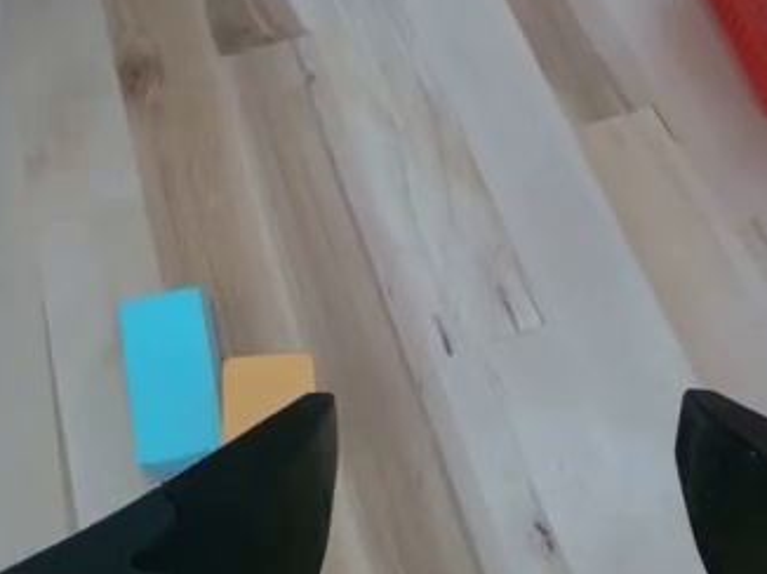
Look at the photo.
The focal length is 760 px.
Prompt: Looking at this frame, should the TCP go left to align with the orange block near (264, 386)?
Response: Yes

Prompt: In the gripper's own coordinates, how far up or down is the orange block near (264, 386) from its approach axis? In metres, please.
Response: 0.055 metres down

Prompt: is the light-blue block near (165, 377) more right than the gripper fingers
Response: No

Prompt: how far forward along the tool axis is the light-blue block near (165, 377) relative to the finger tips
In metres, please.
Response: ~0.133 metres

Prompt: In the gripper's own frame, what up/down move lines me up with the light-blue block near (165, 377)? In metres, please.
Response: 0.059 metres down

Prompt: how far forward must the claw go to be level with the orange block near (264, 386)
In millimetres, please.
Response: ~118 millimetres

